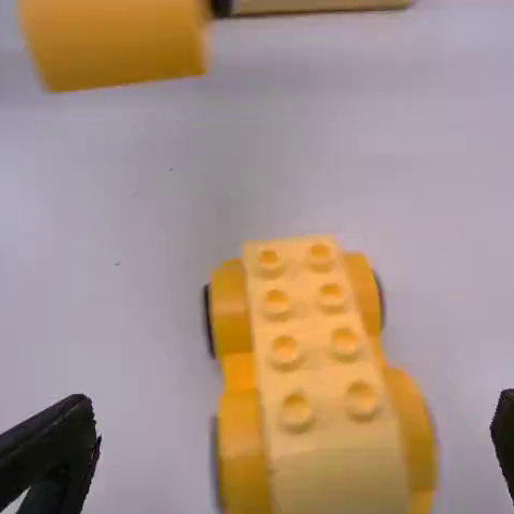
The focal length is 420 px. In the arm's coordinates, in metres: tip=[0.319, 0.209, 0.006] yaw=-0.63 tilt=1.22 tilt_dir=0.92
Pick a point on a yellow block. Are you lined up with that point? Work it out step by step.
Yellow block: pixel (86, 43)
Going straight down, the gripper lands at: (295, 427)
Gap right in the image ≈ -0.041 m
Gap up in the image ≈ 0.043 m
Image right, in the arm's axes = (cos(yaw), sin(yaw)) = (cos(-0.63), sin(-0.63)) = (0.808, -0.589)
Image up, in the arm's axes = (-sin(yaw), cos(yaw)) = (0.589, 0.808)
Move = gap right × image right + gap up × image up = -0.041 × (0.808, -0.589) + 0.043 × (0.589, 0.808) = (-0.008, 0.059) m
New position = tip + move = (0.319, 0.209) + (-0.008, 0.059) = (0.311, 0.268) m
Distance to move = √((-0.008)² + 0.059²) = 0.060 m
Lined up (within 0.02 m)? 0.060 ≥ 0.02, so no
